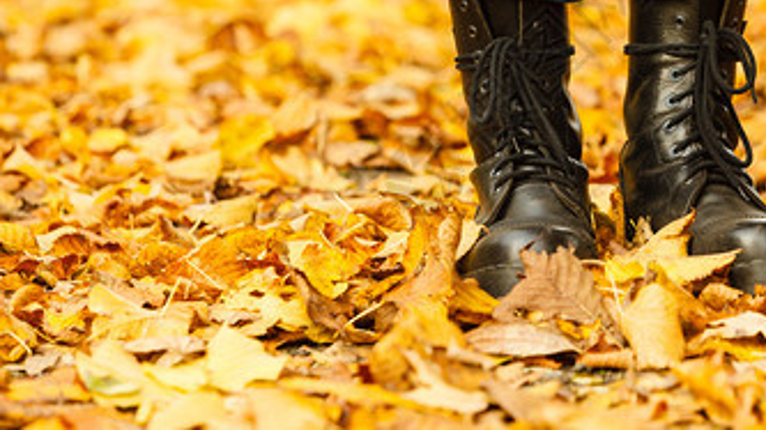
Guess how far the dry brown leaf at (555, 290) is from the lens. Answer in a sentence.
The dry brown leaf at (555, 290) appears at a camera distance of 1.31 m.
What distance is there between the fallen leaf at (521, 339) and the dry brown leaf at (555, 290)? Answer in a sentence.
distance from the fallen leaf at (521, 339) to the dry brown leaf at (555, 290) is roughly 0.05 m
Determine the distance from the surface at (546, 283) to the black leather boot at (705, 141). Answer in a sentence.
From the surface at (546, 283) to the black leather boot at (705, 141) it is 0.22 m.
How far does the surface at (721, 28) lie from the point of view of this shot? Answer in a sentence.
The photo places the surface at (721, 28) at a depth of 1.47 m.
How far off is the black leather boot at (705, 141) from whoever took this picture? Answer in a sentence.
From the viewpoint of this photo, the black leather boot at (705, 141) is 1.45 m away.
